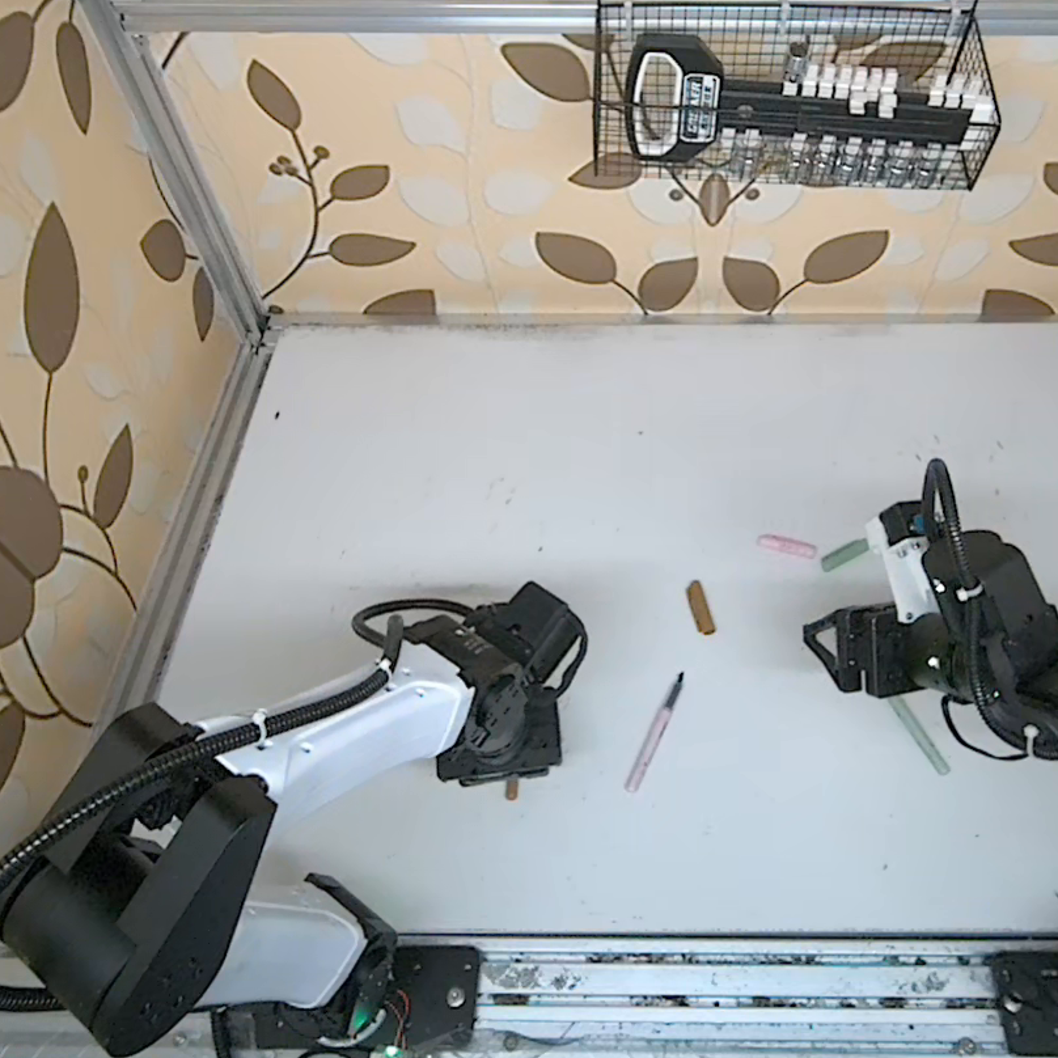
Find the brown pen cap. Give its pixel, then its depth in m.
(703, 616), 0.957 m
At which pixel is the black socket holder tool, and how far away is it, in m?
(811, 123), 0.855 m
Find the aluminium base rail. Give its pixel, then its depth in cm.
(574, 1037), 73.8 cm
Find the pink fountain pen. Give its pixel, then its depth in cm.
(654, 740), 88.3 cm
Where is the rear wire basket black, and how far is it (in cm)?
(714, 71), 83.0 cm
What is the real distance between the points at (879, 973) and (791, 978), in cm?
7.1
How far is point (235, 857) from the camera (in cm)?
43.1
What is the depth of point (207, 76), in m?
1.006
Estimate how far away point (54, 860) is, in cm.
44.2
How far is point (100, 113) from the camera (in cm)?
93.7
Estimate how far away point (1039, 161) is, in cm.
108.9
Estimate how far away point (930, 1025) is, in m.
0.740
